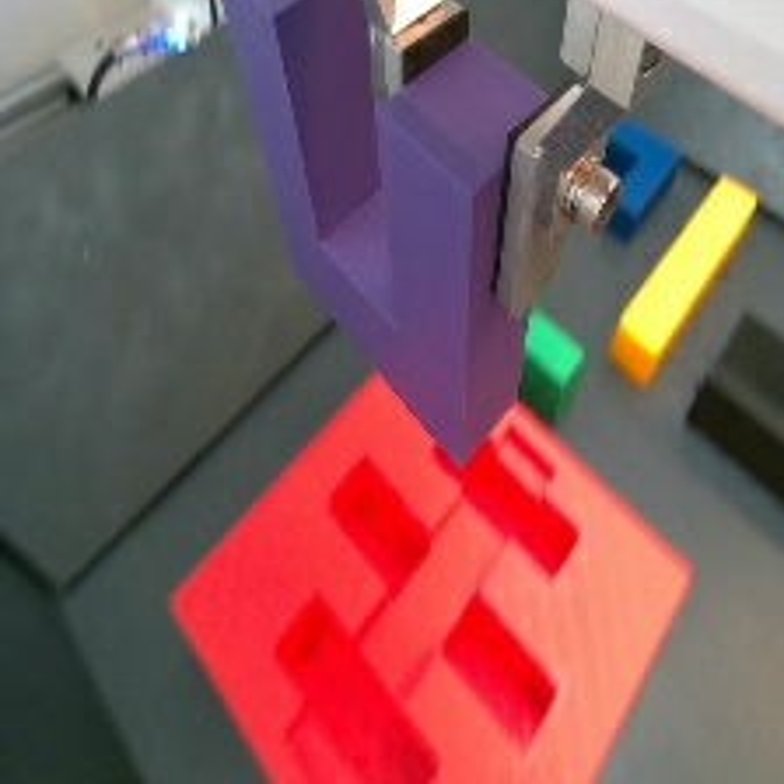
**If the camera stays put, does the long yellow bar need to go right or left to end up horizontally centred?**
left

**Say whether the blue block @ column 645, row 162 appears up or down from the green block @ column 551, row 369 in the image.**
up

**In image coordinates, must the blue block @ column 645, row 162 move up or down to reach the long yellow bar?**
down

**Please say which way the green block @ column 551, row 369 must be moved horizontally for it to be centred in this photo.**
left

